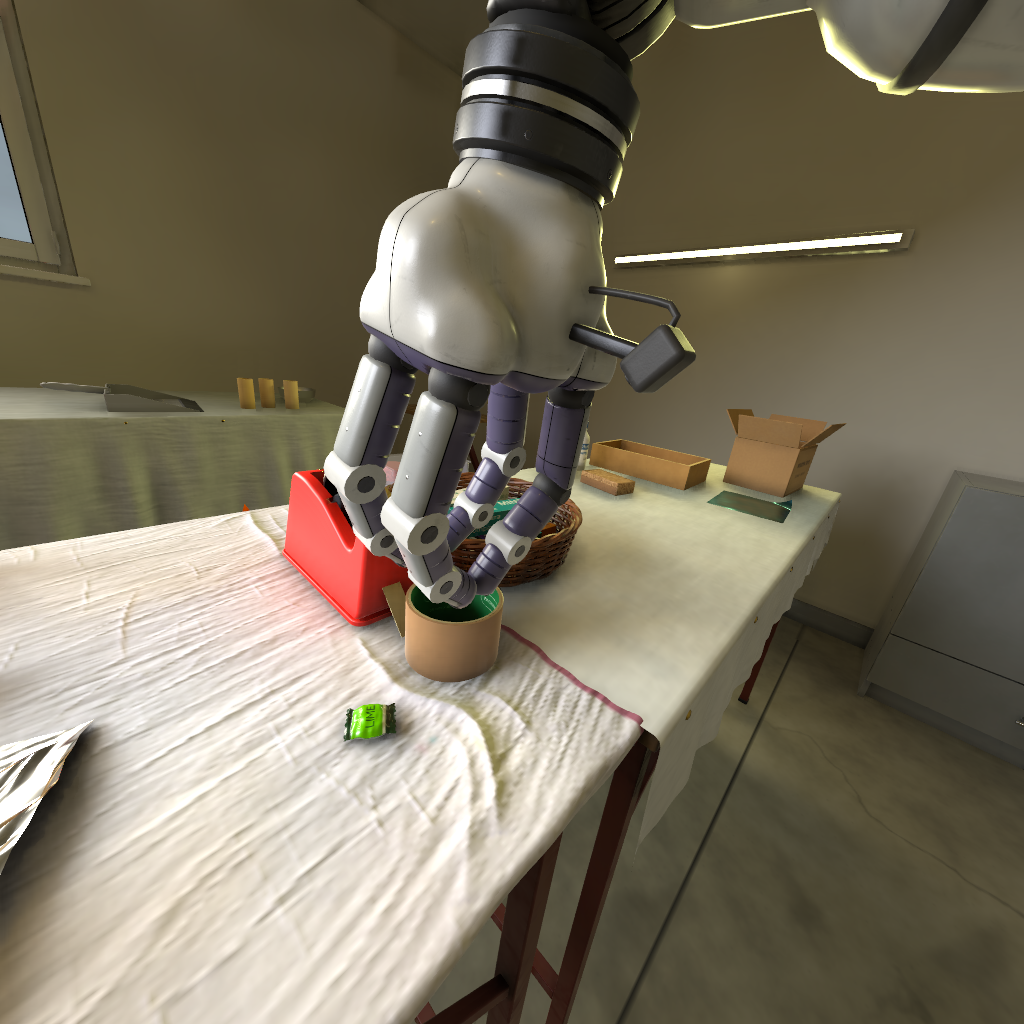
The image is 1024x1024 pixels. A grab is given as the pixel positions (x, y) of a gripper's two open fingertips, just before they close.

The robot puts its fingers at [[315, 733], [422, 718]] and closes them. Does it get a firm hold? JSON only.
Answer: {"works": true}

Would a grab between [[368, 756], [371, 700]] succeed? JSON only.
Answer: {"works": true}

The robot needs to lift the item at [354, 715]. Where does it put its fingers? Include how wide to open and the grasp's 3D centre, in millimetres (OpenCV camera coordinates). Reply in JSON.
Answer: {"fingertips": [[335, 731], [404, 720]], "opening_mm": 46, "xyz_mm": [-99, 150, 284]}

